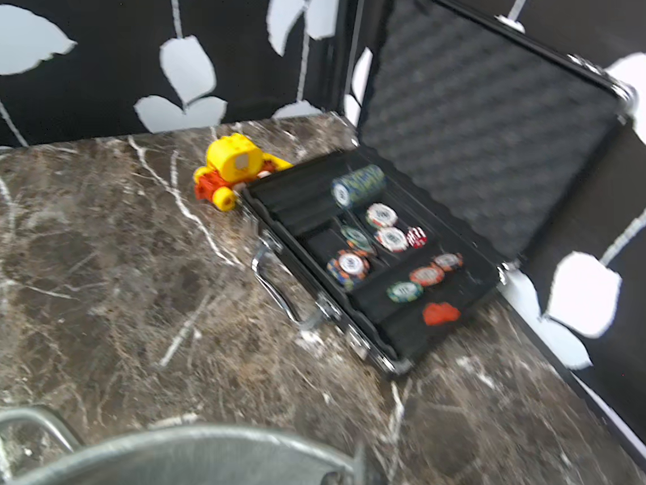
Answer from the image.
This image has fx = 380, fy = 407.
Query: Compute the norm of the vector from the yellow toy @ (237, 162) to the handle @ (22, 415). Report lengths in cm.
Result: roughly 36.9 cm
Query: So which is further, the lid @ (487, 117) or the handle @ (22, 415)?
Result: My answer is the lid.
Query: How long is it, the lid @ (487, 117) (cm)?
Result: Maybe 28.7 cm.
